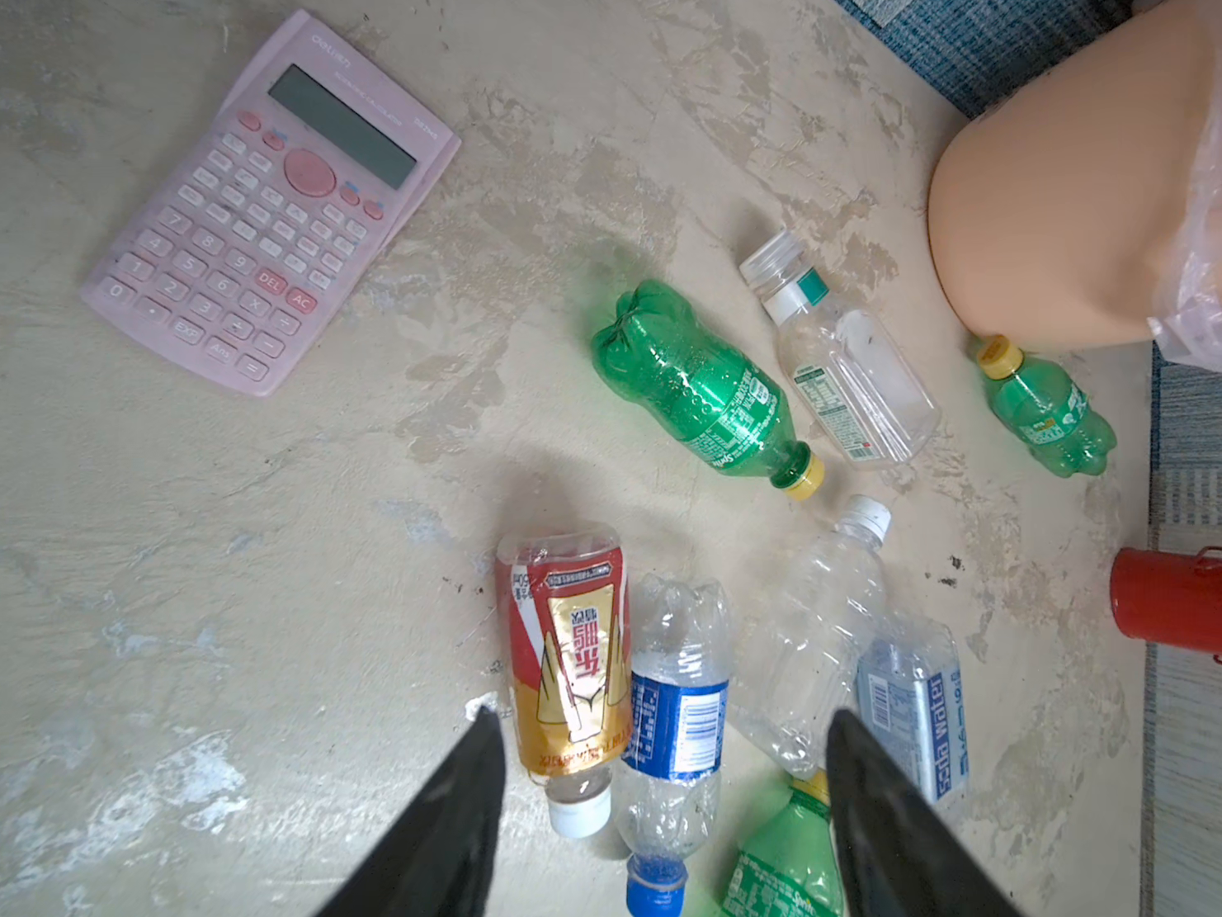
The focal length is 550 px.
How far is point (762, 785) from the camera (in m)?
0.36
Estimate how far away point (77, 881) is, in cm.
20.8
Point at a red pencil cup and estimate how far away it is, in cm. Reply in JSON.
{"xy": [1187, 602], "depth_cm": 54.0}
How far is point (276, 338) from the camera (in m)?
0.24
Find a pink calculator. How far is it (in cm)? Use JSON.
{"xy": [230, 267], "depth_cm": 23.5}
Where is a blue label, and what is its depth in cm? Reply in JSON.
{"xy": [676, 739], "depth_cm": 27.1}
